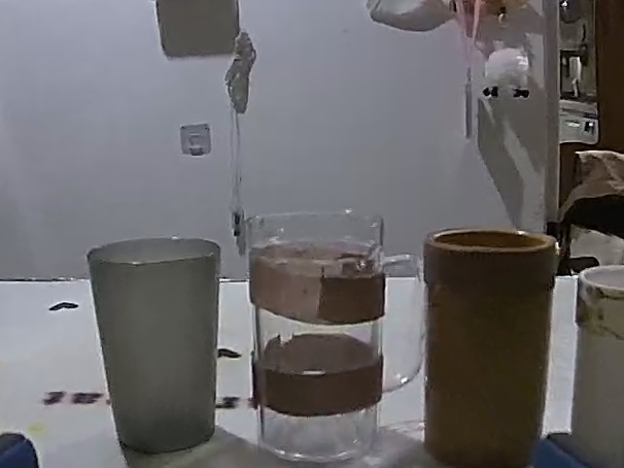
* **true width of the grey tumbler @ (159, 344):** 65mm
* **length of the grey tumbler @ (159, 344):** 126mm
